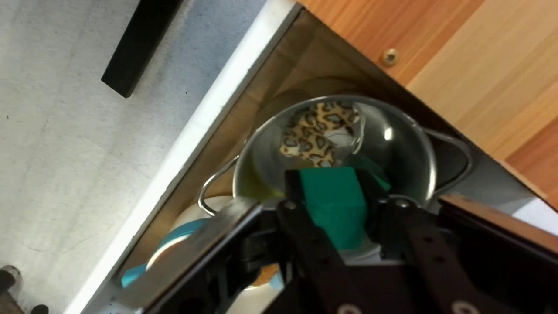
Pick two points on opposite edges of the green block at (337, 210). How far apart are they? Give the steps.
Physical size: about 3.9 cm
Endpoints: (328, 168), (346, 250)
Size in pixels = sqrt((346 - 328)^2 + (250 - 168)^2) = 84 px
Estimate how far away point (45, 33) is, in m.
0.746
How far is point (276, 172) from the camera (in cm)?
25.6
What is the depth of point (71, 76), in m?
0.777
